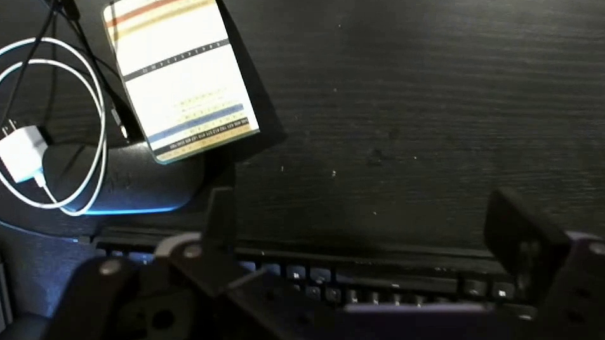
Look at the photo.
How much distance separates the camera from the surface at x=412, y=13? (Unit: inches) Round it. 15 inches
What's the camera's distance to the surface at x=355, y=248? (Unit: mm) 461 millimeters
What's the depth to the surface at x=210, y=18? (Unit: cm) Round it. 40 centimeters
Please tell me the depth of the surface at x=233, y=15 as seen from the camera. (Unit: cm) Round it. 41 centimeters
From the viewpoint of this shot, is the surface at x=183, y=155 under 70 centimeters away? Yes
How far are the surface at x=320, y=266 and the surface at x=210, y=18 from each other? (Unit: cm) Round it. 25 centimeters
